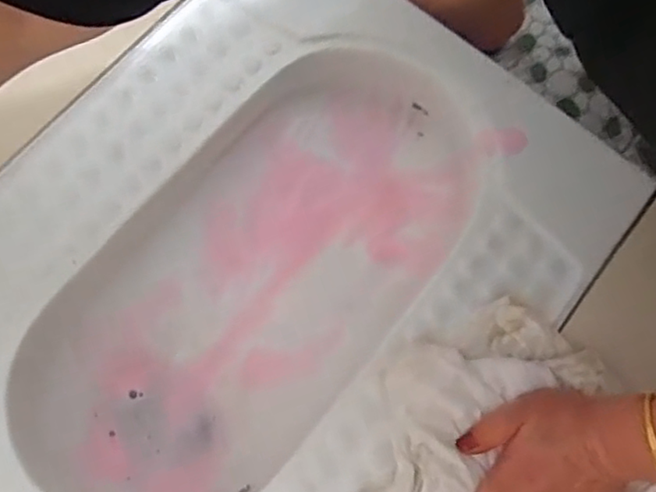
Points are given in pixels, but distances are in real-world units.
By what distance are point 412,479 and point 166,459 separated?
0.811ft

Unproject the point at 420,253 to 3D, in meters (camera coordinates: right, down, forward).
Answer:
(0.086, 0.009, 0.610)

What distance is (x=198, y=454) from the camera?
1.883ft

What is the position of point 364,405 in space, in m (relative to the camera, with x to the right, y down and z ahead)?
(0.026, 0.123, 0.479)

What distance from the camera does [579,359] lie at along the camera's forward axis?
1.624 ft

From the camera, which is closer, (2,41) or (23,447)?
(2,41)

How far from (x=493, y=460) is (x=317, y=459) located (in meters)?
0.127

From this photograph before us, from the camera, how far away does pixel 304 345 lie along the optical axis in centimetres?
59.9

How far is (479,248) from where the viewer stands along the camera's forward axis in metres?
0.540

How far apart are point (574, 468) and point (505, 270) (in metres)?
0.164

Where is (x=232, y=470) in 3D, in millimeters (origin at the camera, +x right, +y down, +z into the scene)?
(-89, 207, 557)

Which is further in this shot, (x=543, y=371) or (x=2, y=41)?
(x=543, y=371)

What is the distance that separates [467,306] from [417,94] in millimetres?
241

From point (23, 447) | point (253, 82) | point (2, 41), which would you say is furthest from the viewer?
point (253, 82)

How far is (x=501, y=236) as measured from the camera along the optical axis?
54.3 centimetres

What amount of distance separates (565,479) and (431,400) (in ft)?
0.332

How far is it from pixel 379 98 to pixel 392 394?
31.2cm

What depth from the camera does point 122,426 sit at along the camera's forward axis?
0.585 meters

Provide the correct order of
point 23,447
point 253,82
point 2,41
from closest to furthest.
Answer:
1. point 2,41
2. point 23,447
3. point 253,82

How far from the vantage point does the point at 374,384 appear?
0.482 m

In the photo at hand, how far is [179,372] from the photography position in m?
0.598

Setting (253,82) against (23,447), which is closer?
(23,447)

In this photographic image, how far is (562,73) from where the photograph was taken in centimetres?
75.6
